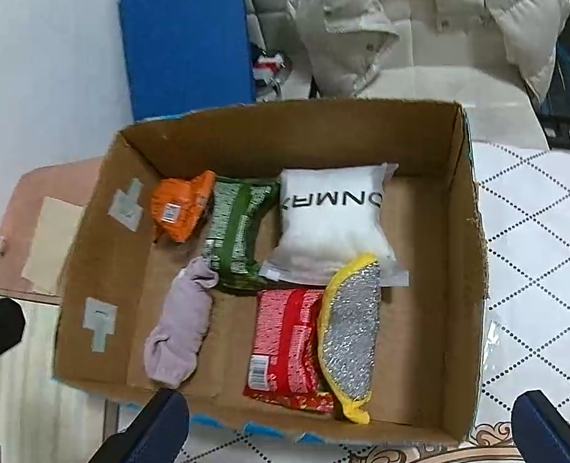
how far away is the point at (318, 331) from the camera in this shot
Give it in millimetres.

294 millimetres.

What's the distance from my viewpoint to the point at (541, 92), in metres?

0.704 metres.

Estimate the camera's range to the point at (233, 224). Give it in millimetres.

350 millimetres.

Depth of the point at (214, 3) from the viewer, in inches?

29.6 inches.

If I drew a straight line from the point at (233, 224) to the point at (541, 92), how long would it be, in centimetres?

77.8 centimetres.

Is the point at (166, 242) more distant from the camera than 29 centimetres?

Yes.

